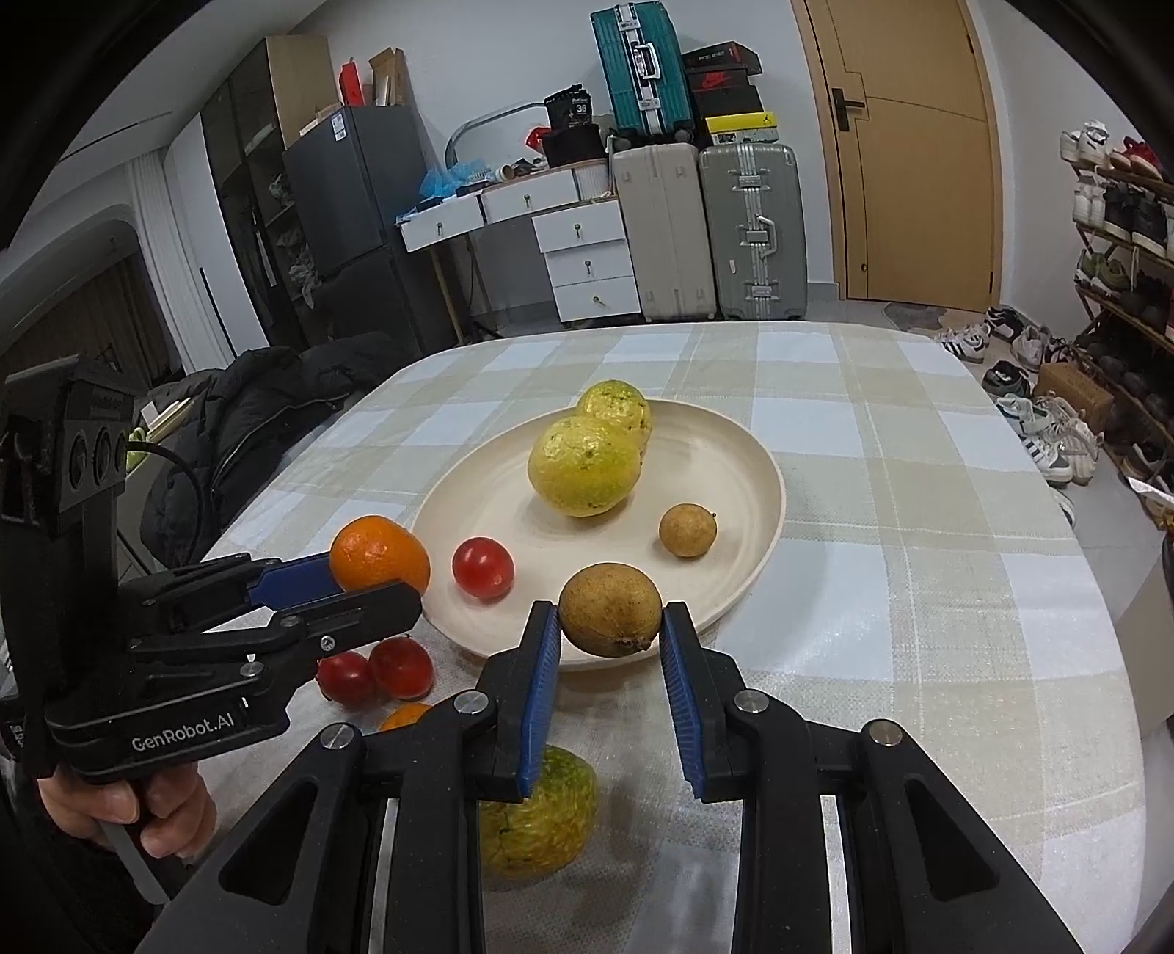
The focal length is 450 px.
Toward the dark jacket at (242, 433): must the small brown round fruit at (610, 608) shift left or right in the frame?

Left.

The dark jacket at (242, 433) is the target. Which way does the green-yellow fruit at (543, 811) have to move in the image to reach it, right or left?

Left.

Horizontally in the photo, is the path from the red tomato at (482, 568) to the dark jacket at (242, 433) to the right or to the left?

Left.

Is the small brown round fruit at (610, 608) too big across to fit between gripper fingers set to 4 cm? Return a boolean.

False

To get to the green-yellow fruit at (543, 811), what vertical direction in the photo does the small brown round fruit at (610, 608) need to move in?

Down.

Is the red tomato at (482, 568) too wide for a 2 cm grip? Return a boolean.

True

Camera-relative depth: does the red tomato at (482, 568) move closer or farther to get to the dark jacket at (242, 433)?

Farther.

